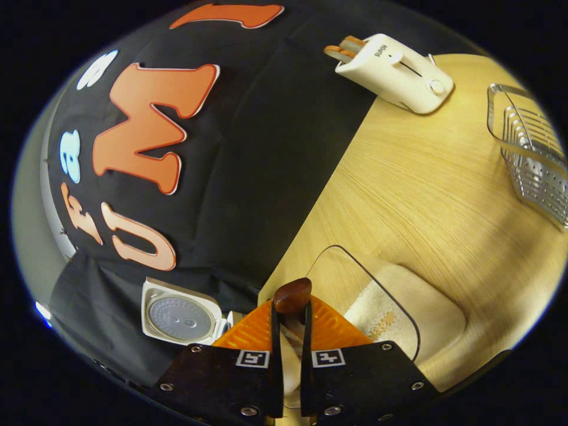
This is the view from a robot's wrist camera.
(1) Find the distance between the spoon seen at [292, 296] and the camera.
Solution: about 11.0 centimeters
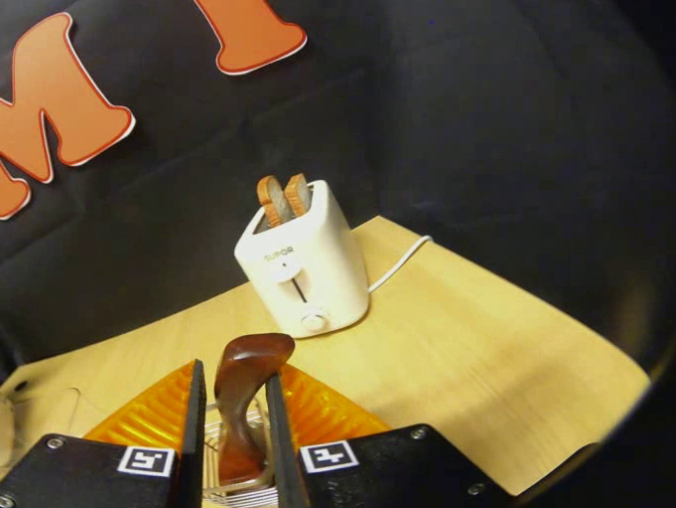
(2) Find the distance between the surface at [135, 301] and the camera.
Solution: about 36.5 centimeters
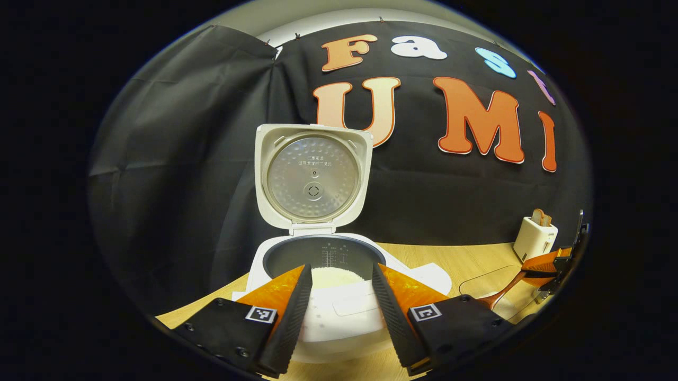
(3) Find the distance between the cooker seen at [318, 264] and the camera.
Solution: about 37.4 centimeters
